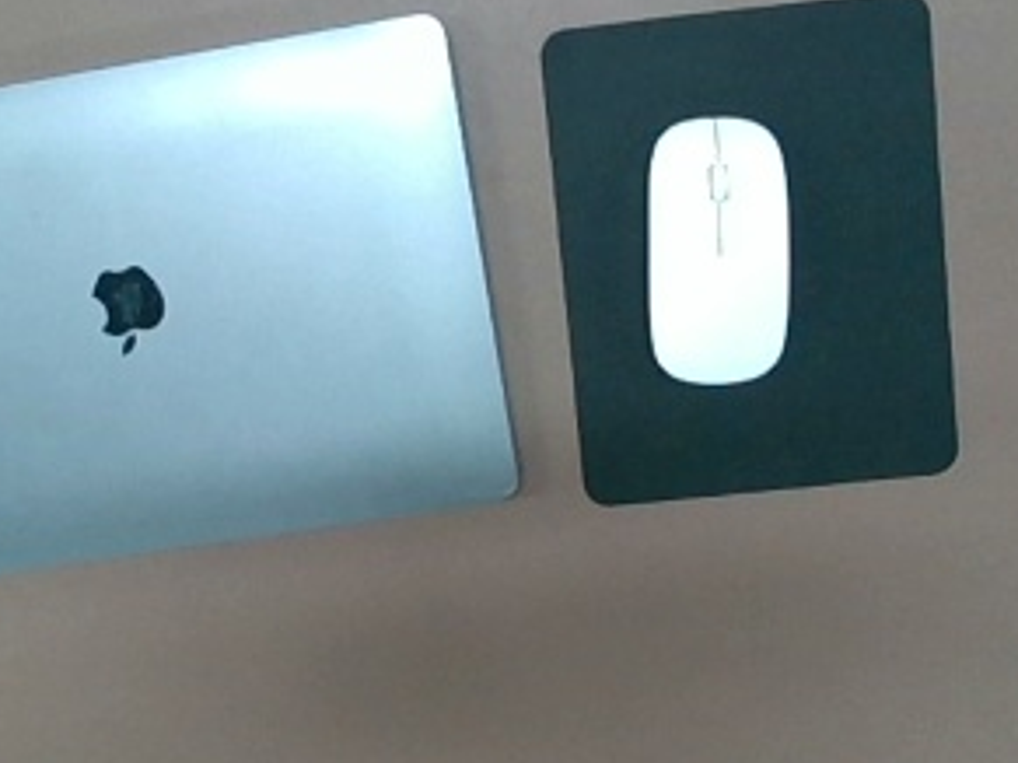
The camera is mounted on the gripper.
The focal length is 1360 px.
If the silver laptop and the mouse swapped places, which one would move rightward in the picture, the silver laptop or the mouse? the silver laptop
Should a claim that the mouse takes up more space than the silver laptop be corrected? yes
To tow the silver laptop over to the mouse, which way should the robot drag it, right or left? right
Counting pixel rows from the top of the image, which of the silver laptop or the mouse has the higher row index? the silver laptop
If a lidar swept both from the same distance, which of the mouse or the silver laptop would it hit with more beams? the silver laptop
